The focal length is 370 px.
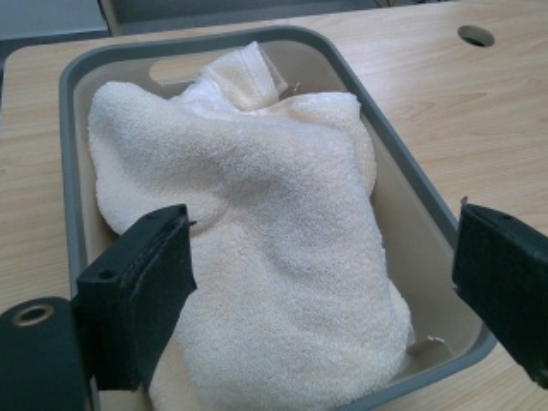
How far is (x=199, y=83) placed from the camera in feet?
0.92

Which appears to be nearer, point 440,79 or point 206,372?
point 206,372

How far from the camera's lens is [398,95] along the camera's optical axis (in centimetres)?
40.0

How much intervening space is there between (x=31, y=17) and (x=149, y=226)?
1.49 meters

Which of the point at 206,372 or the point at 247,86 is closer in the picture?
the point at 206,372

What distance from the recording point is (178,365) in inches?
6.93

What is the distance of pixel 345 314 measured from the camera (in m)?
0.16

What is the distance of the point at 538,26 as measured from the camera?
50.2 cm

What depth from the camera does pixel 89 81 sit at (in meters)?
0.26

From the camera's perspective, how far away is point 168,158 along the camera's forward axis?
19.3 centimetres

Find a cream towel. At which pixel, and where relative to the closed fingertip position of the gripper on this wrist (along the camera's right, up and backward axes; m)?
(264, 213), offset (-0.018, 0.004, -0.079)

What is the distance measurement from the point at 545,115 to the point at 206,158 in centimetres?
40.1

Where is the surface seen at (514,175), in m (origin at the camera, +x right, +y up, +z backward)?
(0.230, 0.029, -0.346)

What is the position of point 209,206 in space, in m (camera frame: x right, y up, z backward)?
(-0.034, 0.000, -0.199)

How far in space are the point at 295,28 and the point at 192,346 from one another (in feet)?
0.81

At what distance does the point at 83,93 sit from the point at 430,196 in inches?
9.25

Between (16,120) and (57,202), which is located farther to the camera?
(16,120)

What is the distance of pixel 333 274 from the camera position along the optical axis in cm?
16.9
